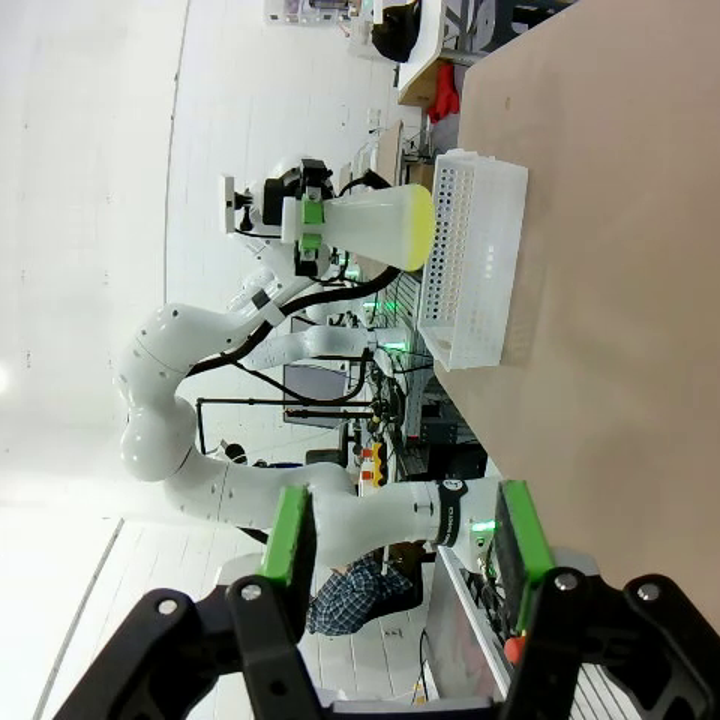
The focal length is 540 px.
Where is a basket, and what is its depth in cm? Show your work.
Pixel: (477, 264)
Edge pixels: (456, 367), (485, 156)
Apparent size = √((485 − 456)² + (367 − 156)²) = 213 px
Real size ≈ 27.6 cm
Depth = focal length × real size / apparent size = 540 × 27.6 / 213 = 70.0 cm
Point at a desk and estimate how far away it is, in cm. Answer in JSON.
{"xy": [681, 300], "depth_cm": 36.2}
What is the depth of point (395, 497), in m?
0.933
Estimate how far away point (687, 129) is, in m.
0.342
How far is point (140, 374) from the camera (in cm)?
77.8
